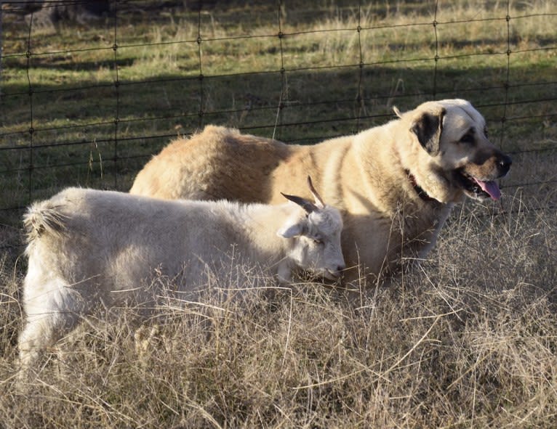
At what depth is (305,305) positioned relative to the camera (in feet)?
33.4

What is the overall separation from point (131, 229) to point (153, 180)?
7.82 feet

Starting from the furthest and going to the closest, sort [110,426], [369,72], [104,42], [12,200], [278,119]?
[104,42] > [369,72] > [278,119] > [12,200] > [110,426]

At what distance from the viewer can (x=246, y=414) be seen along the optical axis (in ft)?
29.8

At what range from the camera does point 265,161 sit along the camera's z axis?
41.8ft

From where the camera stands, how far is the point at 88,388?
29.2ft

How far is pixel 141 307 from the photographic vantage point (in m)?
10.4

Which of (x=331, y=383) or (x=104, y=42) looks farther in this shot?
(x=104, y=42)

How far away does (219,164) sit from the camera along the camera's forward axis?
12711 millimetres

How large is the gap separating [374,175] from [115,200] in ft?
6.12

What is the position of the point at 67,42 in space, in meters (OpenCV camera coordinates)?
(-3.89, -3.18, 32.19)

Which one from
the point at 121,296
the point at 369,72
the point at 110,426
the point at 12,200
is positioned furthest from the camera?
the point at 369,72

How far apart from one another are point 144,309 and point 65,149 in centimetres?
1005

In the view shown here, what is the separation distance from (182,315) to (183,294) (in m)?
0.87

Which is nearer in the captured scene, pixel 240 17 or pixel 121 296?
pixel 121 296

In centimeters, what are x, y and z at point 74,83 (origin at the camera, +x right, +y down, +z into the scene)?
(-311, -200, 2659)

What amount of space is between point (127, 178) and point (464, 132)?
7.45 m

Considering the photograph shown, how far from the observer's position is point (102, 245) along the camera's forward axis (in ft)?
34.6

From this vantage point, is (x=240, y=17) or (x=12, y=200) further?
(x=240, y=17)

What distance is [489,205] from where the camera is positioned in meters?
15.8

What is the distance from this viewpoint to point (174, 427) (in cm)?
870

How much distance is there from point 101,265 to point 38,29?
961 inches

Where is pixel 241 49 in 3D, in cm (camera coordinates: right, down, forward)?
(-63, -285, 3020)
